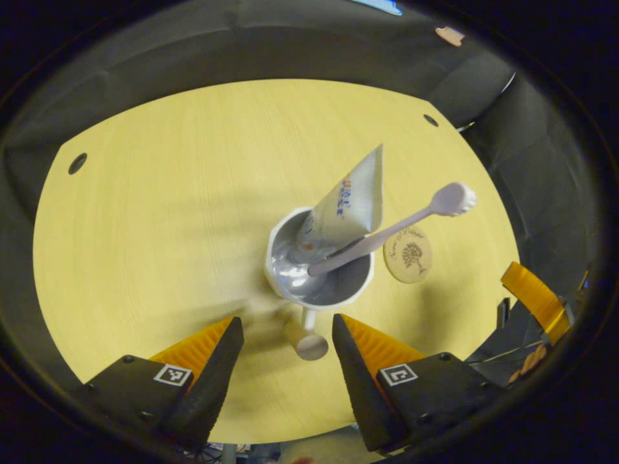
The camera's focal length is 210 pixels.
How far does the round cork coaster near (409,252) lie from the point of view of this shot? around 298 millimetres
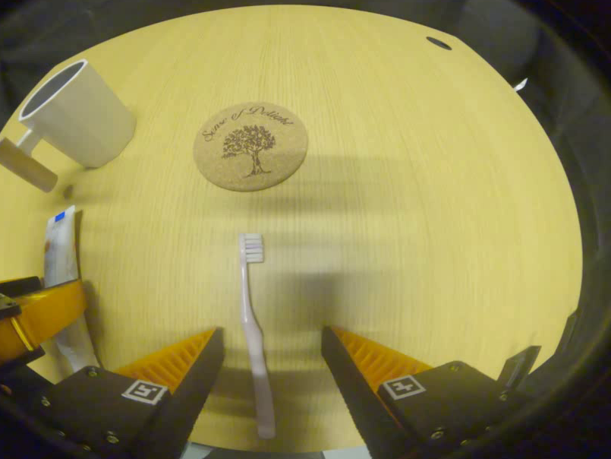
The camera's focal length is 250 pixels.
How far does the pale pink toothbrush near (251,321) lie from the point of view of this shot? around 156 millimetres
